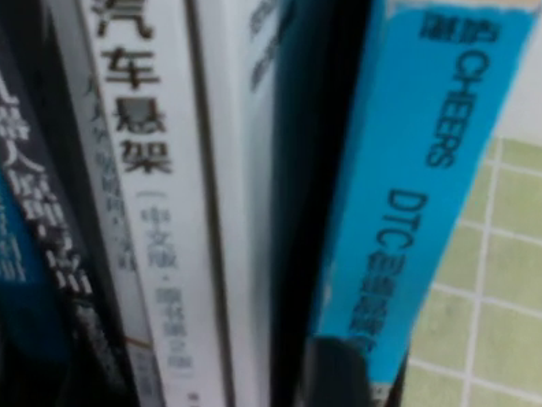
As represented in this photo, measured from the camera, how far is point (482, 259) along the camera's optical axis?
401 millimetres

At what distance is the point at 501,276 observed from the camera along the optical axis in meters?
0.396

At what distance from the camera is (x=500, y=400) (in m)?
0.355

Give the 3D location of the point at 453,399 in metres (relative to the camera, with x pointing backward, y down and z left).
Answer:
(-0.353, 0.080, -0.074)

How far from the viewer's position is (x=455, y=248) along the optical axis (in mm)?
405

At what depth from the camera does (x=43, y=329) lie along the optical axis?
0.881 feet

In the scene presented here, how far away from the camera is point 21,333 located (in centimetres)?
27.4

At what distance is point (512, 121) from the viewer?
446mm

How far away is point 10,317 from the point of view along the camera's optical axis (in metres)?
0.268

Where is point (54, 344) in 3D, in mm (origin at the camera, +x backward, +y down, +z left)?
(-274, 47, 72)

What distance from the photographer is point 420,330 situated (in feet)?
1.223
